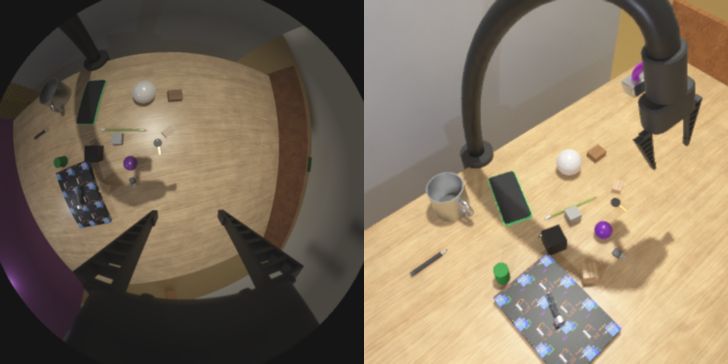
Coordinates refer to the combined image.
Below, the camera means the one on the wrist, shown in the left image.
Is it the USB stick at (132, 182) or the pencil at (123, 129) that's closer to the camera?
pencil
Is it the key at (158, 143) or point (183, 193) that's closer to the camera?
key at (158, 143)
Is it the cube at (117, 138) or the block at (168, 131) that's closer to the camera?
cube
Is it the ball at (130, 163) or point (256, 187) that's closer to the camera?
ball at (130, 163)
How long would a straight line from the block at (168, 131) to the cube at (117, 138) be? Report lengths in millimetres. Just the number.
144
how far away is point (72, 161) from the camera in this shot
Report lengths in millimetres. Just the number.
286
